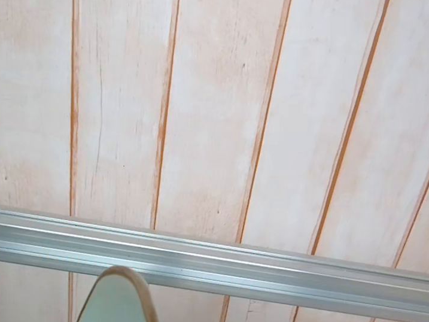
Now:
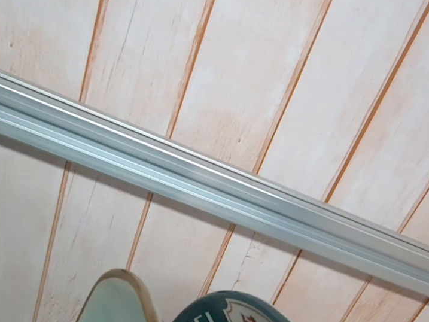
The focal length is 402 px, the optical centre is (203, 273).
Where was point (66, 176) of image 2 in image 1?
[72, 276]
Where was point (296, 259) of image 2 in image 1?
[297, 308]
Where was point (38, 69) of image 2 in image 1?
[31, 192]
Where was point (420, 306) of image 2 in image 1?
out of view
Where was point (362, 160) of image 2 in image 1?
[340, 205]
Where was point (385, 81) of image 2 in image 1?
[345, 131]
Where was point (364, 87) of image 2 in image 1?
[325, 141]
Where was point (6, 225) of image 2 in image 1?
out of view
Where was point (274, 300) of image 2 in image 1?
out of view
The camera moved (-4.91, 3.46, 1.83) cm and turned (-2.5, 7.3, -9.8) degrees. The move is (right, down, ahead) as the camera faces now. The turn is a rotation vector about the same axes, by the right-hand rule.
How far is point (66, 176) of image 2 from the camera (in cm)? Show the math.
In image 1: (72, 276)
Lens distortion: small, but non-square pixels can throw off triangulation
Depth by eye: about 32.3 cm
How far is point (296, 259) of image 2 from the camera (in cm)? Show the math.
In image 1: (297, 308)
Lens distortion: small
With the camera's turn undone = (297, 308) rotated by (2.5, -7.3, 9.8) degrees = (239, 301)
Disparity in x = 239 - 296 = -57 px
Pixels from centre = 239 - 203 = 36 px
Depth = (focal length * move right - pixels from centre * move ahead) / disparity = (402 * (-4.91) - 36 * 1.83) / (-57) = (-1973.82 - 65.88) / (-57) = -2039.7 / (-57) = 35.8 cm
